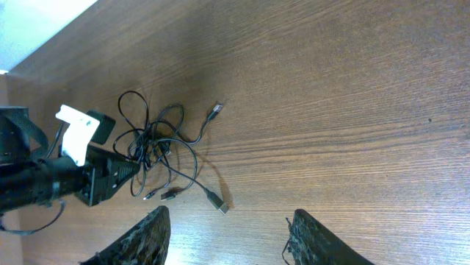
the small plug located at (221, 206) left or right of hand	left
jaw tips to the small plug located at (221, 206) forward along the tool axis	9 inches
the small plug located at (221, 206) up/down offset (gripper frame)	8 inches down
